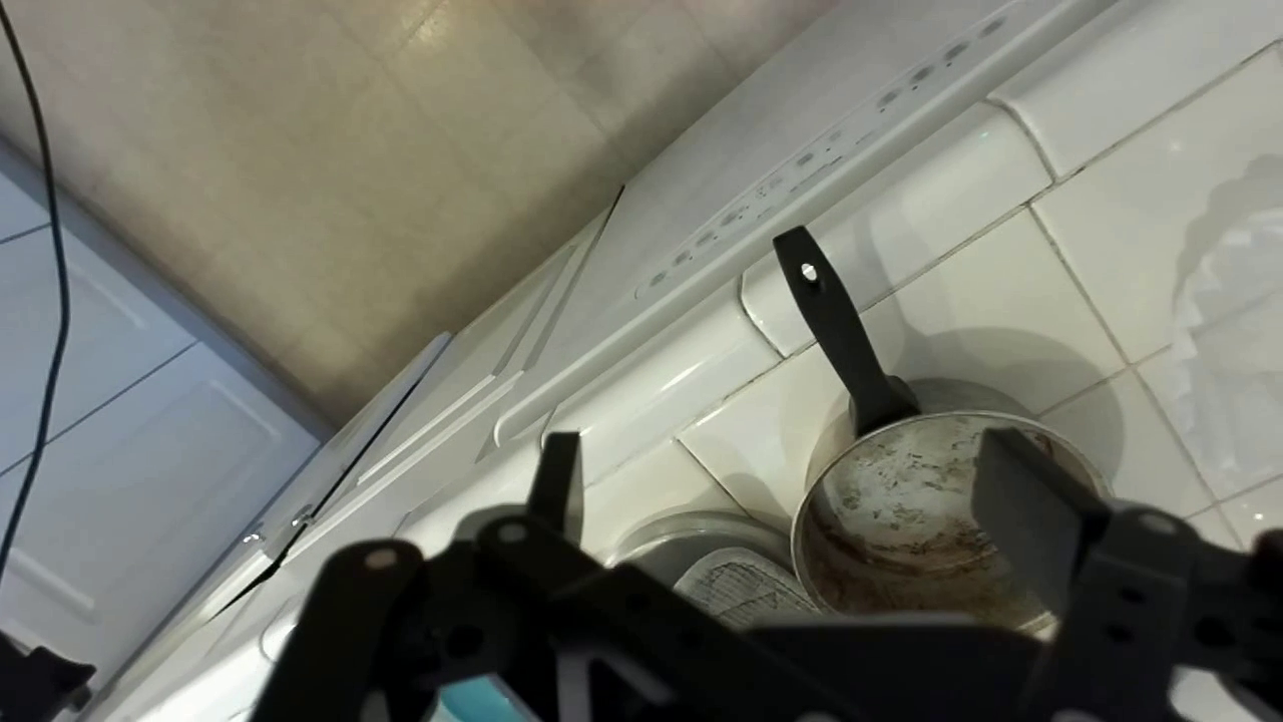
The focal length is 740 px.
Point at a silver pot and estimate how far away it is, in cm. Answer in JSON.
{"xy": [893, 548], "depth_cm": 45.3}
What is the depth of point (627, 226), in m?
0.875
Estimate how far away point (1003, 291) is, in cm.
37.2
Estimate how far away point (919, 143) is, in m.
0.373
